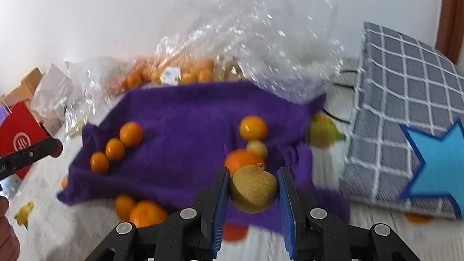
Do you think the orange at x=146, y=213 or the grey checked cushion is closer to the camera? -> The orange is closer.
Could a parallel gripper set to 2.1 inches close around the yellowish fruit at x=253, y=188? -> Yes.
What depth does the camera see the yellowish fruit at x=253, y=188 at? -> I'd say 4.1 inches.
